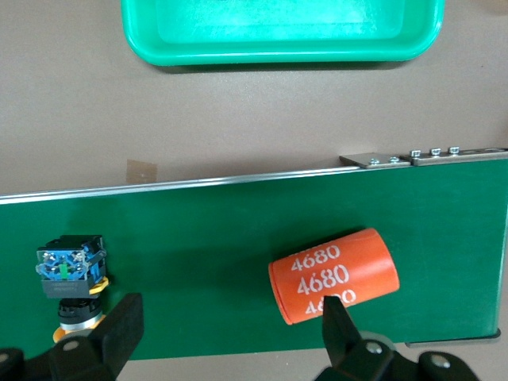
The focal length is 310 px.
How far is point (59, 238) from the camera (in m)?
0.230
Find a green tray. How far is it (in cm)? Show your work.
Location: (168, 32)
Edge pixels: (125, 32), (437, 32)
Size in the image = 437 - 125 = 312 px
True size ≈ 24.8 cm
Depth = focal length × true size / size in the image = 310 × 24.8 / 312 = 24.6 cm
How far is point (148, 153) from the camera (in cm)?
29.1
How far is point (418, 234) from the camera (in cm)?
23.3
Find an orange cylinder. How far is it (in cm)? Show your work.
Location: (352, 267)
Edge pixels: (274, 295), (390, 256)
Size in the image = √((390 - 274)² + (295 - 256)²) = 122 px
True size ≈ 8.3 cm
Depth = focal length × true size / size in the image = 310 × 8.3 / 122 = 21.1 cm
